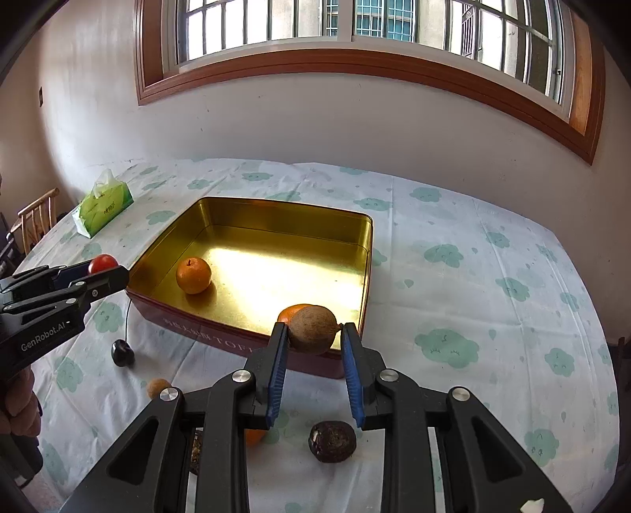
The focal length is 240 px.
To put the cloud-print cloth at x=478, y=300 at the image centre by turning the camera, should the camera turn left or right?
right
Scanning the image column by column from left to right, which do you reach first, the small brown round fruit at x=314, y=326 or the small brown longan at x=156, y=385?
the small brown longan
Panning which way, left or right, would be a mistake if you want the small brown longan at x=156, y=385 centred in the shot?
right
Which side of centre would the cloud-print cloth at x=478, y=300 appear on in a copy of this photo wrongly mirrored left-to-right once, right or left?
left
